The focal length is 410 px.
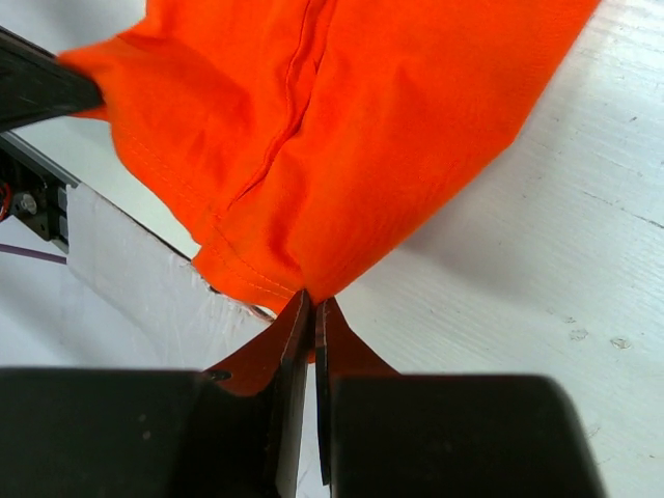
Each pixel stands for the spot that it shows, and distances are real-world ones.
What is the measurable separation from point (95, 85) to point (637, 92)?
0.769 feet

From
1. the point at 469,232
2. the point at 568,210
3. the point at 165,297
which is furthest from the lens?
the point at 165,297

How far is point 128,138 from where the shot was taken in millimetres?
208

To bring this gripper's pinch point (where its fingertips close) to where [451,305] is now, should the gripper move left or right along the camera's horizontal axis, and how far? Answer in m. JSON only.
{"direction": "right", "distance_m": 0.066}

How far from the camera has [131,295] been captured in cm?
34.6

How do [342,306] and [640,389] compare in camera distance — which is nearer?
[640,389]

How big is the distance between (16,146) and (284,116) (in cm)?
31.7

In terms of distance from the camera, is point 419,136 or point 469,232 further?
point 469,232

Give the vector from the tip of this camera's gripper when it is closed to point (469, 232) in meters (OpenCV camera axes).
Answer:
(0.069, -0.027, 0.037)

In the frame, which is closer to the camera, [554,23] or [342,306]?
[554,23]

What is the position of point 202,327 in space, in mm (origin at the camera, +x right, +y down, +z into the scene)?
(-99, 55, 311)

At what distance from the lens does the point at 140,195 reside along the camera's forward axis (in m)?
0.30

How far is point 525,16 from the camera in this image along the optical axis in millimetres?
144

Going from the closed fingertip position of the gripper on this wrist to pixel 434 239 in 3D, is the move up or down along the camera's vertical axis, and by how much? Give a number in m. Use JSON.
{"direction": "up", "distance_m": 0.024}

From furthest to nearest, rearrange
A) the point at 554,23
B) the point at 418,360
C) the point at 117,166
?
the point at 117,166
the point at 418,360
the point at 554,23

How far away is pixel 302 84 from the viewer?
186 millimetres

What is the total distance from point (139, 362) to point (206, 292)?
16.6 cm

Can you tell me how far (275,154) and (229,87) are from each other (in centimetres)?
4.7

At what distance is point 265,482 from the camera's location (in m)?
0.06

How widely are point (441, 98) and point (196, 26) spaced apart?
0.449 feet

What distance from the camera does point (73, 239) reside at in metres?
0.36

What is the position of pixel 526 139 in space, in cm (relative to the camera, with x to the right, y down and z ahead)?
(7.8, -4.6, 16.2)

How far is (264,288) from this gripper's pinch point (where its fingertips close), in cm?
2.4

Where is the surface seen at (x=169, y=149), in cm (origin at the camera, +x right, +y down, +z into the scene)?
(-8.4, -5.4, 20.8)

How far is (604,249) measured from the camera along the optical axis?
6.34 inches

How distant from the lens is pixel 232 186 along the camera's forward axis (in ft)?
0.66

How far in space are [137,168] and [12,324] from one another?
50.2cm
